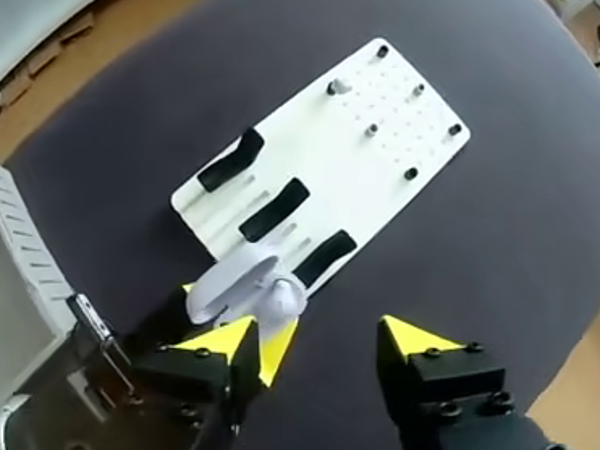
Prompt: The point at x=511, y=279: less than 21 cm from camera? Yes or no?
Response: no

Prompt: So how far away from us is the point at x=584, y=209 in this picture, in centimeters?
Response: 36.3 cm.

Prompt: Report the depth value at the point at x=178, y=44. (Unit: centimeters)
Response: 33.6 cm or so.

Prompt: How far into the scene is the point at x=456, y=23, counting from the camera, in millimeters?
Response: Maybe 373 mm.

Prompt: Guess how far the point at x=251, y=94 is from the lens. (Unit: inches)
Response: Its depth is about 13.3 in.

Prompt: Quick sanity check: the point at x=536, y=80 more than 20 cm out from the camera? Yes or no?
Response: yes

